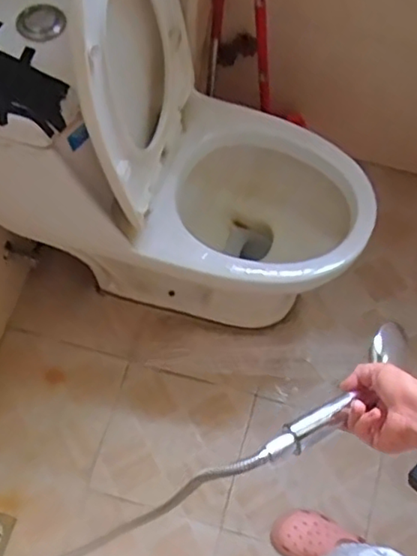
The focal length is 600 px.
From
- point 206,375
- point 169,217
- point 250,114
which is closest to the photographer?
point 169,217

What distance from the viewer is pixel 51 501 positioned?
1.240 meters

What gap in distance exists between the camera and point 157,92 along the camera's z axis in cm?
105.2

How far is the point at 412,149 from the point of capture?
162.7 cm

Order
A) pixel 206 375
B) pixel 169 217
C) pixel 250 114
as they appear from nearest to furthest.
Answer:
1. pixel 169 217
2. pixel 250 114
3. pixel 206 375

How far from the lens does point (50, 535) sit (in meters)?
1.199

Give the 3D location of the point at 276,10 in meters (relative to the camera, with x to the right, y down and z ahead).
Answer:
(0.144, -0.563, 1.347)

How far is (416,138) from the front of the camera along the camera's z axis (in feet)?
5.209

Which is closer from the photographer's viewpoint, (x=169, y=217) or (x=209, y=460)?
(x=169, y=217)

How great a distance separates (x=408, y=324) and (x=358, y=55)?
0.622m

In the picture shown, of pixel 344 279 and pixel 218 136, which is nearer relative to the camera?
pixel 218 136

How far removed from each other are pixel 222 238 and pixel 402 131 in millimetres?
573

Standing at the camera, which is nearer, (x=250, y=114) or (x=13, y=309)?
(x=250, y=114)

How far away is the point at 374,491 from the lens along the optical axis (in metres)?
1.261

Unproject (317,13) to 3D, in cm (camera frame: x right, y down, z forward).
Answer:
(22.5, -53.9, 130.9)

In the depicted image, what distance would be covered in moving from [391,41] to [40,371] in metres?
1.047

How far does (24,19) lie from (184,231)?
40.0 centimetres

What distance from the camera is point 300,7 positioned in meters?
1.310

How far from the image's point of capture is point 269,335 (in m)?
1.403

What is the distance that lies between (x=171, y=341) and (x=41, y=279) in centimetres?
33.9

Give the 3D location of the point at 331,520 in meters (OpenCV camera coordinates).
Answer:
(0.265, 0.518, 1.236)

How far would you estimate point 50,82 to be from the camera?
2.905ft

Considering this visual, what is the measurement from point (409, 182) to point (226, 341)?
0.649m
